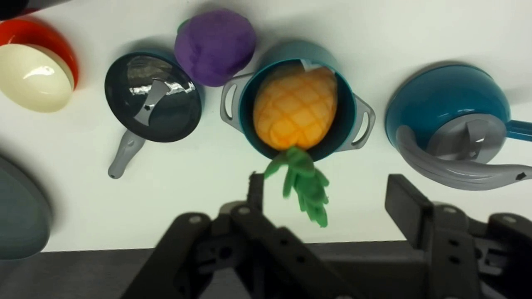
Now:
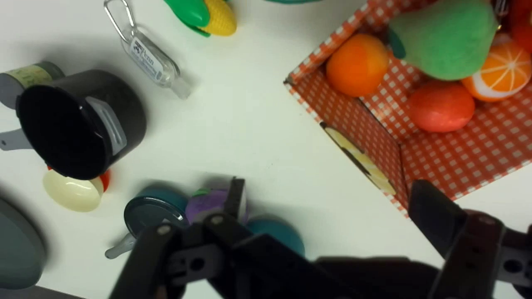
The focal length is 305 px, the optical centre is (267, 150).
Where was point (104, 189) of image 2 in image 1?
[74, 78]
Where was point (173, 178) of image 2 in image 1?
[152, 32]
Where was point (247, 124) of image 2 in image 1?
out of view
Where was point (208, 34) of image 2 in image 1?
out of view
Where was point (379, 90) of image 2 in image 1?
out of view
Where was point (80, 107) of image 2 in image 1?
out of view
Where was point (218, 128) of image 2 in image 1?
out of view
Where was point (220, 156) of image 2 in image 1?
out of view
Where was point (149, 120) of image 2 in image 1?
out of view
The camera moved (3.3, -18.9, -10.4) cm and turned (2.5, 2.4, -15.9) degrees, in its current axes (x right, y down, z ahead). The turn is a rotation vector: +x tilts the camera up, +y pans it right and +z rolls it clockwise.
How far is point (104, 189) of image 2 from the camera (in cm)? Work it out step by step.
Same point in image 1: (74, 78)
Lens distortion: small
Without the rotation = (74, 78) rotated by (-2.5, -2.4, 15.9) degrees = (84, 38)
Shift in y = 38 - 189 = -151 px
Pixels from centre = 38 - 150 = -112 px
Depth = (focal length · move down - pixels from centre · move ahead) / shift = (305 · (-18.9) - (-112) · (-10.4)) / (-151) = (-5764.5 - 1164.8) / (-151) = -6929.3 / (-151) = 45.9 cm
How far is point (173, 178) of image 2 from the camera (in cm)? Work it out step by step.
Same point in image 1: (152, 32)
Lens distortion: small
Without the rotation = (152, 32) rotated by (-2.5, -2.4, 15.9) degrees = (175, 17)
Shift in y = 17 - 178 = -161 px
Pixels from centre = 17 - 150 = -133 px
Depth = (focal length · move down - pixels from centre · move ahead) / shift = (305 · (-18.9) - (-133) · (-10.4)) / (-161) = (-5764.5 - 1383.2) / (-161) = -7147.7 / (-161) = 44.4 cm
